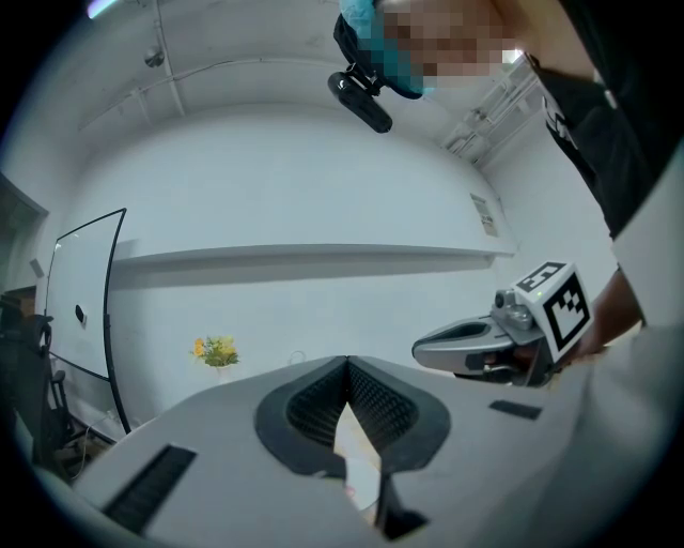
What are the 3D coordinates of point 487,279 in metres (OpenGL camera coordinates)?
(1.527, -0.047, -1.378)

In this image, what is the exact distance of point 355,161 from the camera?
3.413 feet

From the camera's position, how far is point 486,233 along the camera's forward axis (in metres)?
1.37

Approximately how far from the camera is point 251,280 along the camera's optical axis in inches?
32.57

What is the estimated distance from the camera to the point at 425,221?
108.8cm

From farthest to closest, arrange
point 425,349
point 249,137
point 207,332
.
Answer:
point 249,137
point 207,332
point 425,349

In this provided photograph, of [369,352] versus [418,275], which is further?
[418,275]

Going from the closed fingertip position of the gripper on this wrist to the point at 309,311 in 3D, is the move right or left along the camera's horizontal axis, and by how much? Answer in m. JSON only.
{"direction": "left", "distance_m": 0.200}

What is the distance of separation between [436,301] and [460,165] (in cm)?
190.3

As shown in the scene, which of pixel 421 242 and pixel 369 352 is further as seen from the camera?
pixel 421 242

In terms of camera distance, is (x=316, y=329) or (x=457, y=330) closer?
(x=457, y=330)

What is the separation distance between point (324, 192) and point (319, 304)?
2.189 feet

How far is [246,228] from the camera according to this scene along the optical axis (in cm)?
73.4

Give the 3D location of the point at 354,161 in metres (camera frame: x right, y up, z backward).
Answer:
(0.076, 0.842, -1.039)

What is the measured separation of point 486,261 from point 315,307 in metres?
1.85

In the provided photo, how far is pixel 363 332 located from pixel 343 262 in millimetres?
439

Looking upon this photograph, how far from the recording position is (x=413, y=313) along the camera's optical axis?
3.409 ft

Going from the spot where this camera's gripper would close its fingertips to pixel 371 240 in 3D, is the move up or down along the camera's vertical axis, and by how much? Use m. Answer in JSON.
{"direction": "up", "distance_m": 0.256}

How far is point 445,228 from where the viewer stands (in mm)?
1138

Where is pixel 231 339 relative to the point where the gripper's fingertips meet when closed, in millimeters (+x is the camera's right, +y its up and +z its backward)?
(-491, -223, -474)

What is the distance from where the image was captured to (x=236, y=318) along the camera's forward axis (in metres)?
0.77

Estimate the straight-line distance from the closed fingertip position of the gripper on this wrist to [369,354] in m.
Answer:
0.91

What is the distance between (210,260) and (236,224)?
0.958ft

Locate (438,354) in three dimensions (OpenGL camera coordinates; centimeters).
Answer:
(10.0, -8.4, -14.6)

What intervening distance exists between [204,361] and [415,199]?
1544 mm

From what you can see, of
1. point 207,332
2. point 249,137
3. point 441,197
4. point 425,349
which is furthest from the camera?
point 441,197

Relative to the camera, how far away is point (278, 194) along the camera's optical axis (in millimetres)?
822
